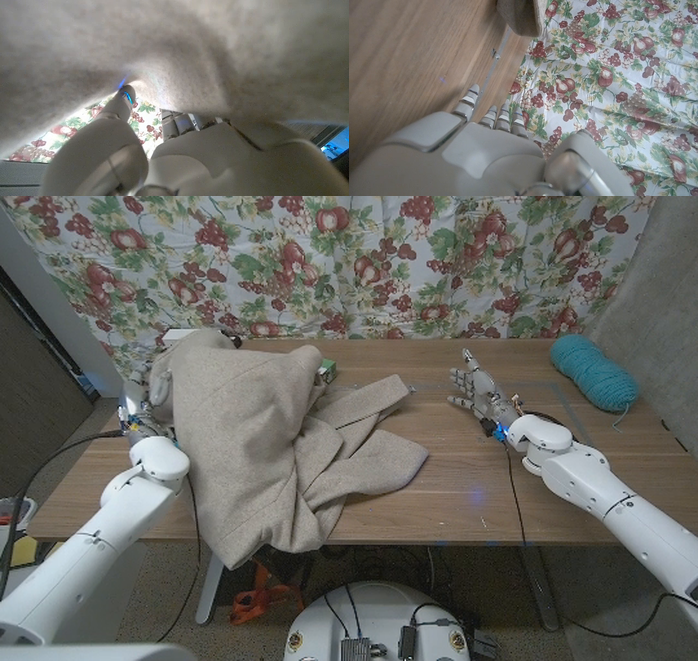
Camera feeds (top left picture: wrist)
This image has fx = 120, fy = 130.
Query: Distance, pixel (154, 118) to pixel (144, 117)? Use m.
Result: 0.060 m
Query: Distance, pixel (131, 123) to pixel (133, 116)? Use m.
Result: 0.048 m
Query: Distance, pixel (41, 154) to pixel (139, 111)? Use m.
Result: 0.475 m
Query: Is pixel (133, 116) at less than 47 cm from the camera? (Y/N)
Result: N
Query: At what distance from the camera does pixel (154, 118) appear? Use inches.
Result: 28.2 in
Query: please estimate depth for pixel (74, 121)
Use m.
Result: 0.547 m
